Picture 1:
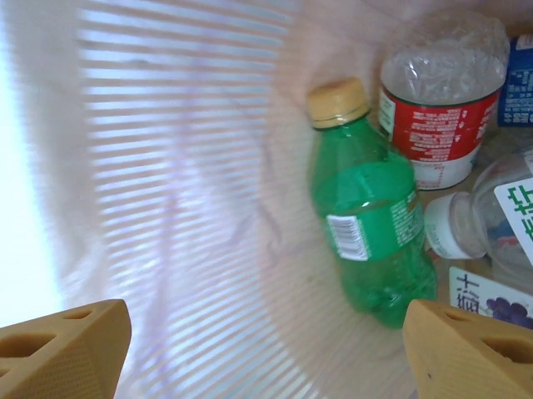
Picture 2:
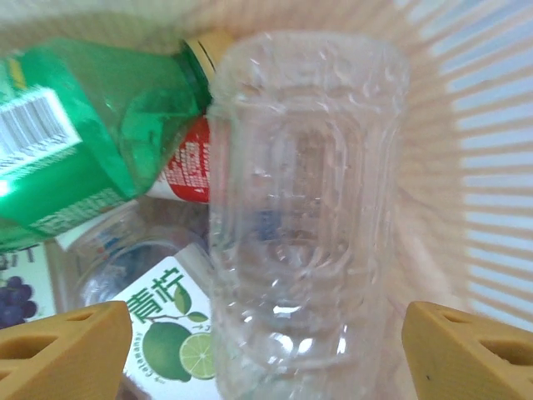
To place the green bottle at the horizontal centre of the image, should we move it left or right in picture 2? right
